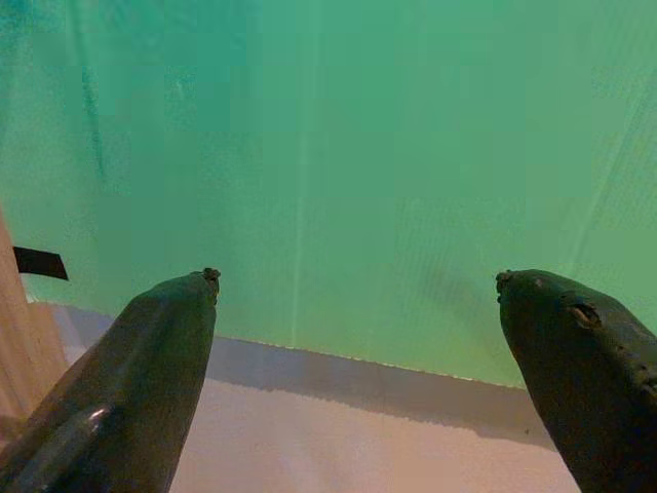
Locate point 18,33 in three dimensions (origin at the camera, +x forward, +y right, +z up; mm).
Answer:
(188, -140, 94)

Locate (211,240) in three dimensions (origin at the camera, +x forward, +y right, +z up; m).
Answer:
(0.214, -0.060, 0.000)

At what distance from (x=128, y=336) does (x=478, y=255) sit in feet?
0.532

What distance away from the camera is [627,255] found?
18.2 centimetres

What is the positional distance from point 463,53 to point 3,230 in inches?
10.25

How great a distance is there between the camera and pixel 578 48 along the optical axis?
15.4 cm

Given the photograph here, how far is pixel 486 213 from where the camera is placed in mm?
185

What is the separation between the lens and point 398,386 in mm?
255

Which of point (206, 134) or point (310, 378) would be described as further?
point (310, 378)

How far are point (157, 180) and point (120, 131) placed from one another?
0.028 m

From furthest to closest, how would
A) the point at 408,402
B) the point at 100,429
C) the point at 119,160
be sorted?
1. the point at 408,402
2. the point at 119,160
3. the point at 100,429

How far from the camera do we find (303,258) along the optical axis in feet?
0.686

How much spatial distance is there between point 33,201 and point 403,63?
0.677 ft

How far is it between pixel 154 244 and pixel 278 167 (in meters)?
0.084

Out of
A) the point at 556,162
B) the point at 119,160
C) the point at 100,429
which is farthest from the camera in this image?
the point at 119,160

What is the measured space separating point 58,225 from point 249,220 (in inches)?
4.45

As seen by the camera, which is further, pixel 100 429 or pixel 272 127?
pixel 272 127

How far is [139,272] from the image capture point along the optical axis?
0.231 meters

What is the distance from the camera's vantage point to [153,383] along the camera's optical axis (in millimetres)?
65

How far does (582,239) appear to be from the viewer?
183 millimetres

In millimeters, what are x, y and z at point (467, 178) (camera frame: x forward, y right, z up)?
(180, 60, 27)

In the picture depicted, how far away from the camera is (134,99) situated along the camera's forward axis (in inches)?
7.51

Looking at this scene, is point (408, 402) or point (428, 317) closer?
point (428, 317)
